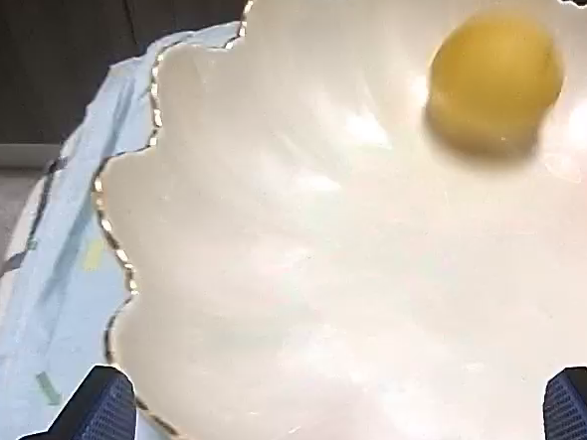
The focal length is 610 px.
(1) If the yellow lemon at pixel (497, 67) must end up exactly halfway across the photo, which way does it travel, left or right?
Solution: left
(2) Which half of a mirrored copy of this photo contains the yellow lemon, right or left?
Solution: left
